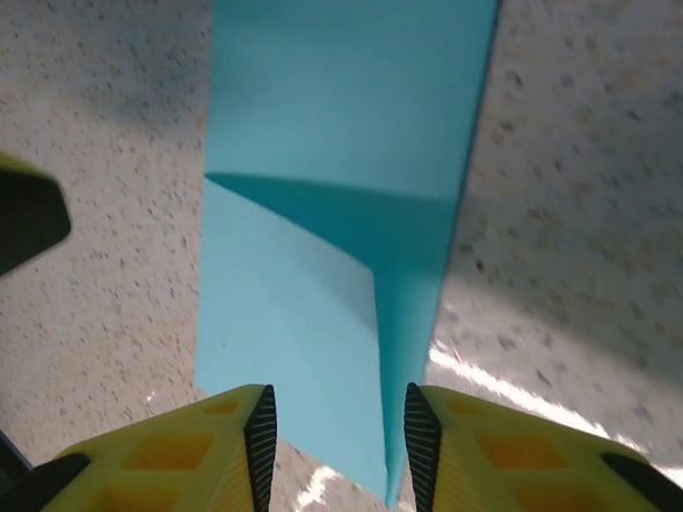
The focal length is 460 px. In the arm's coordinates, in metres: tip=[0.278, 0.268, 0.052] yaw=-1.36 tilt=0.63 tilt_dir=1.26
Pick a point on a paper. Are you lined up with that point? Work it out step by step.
Paper: at (349, 59)
Where the gripper would land if lowered vertically: (423, 337)
Offset right in the picture ~ -0.022 m
Offset up in the picture ~ 0.078 m
Picture right, in the arm's axes = (cos(yaw), sin(yaw)) = (cos(-1.36), sin(-1.36)) = (0.209, -0.978)
Picture up, in the arm's axes = (-sin(yaw), cos(yaw)) = (0.978, 0.209)
Move = offset right * picture right + offset up * picture up = -0.022 * (0.209, -0.978) + 0.078 * (0.978, 0.209) = (0.072, 0.038) m
Goal = tip + move = (0.278, 0.268) + (0.072, 0.038) = (0.350, 0.306) m
Length of the move = sqrt(0.072**2 + 0.038**2) = 0.081 m
Lined up (within 0.02 m)? 0.081 >= 0.02, so no
